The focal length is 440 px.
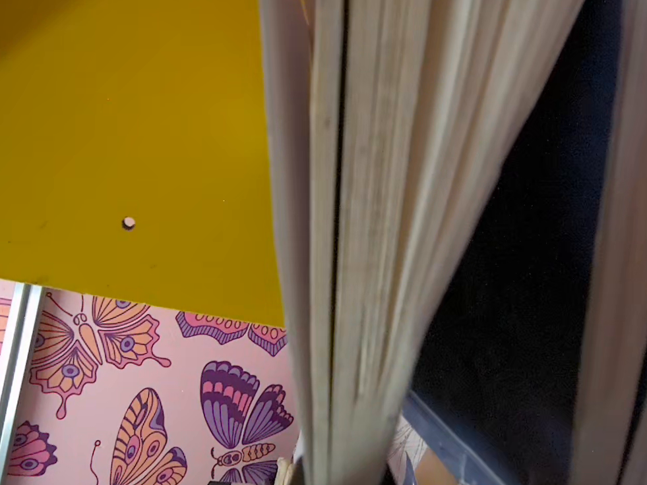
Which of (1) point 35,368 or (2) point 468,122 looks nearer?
(2) point 468,122

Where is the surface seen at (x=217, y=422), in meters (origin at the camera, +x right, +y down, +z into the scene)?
(-0.163, 0.261, 0.710)

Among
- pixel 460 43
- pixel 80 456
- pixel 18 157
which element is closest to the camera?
pixel 460 43

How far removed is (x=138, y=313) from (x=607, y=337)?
0.643 m

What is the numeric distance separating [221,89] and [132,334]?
1.651ft

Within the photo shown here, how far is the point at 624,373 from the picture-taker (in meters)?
0.078

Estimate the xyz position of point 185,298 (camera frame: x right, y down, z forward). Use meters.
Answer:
(-0.071, 0.027, 0.237)

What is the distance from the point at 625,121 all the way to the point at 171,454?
76.1 cm

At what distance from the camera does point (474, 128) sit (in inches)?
2.60

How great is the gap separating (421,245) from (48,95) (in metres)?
0.206

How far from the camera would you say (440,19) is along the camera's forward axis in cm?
6.1

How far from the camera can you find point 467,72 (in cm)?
6.3

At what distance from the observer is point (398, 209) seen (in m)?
0.065

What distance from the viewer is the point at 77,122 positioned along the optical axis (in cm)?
21.0

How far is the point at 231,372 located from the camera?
2.284ft

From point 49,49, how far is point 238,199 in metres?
0.105

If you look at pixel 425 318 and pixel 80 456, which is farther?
pixel 80 456

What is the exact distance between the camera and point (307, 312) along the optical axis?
70 mm

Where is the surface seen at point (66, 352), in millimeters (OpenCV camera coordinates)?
(-346, 139, 622)

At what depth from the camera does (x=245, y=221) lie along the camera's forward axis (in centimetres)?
24.1

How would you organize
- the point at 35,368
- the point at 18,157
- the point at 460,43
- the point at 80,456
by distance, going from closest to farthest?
the point at 460,43
the point at 18,157
the point at 35,368
the point at 80,456

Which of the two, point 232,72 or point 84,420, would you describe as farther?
point 84,420
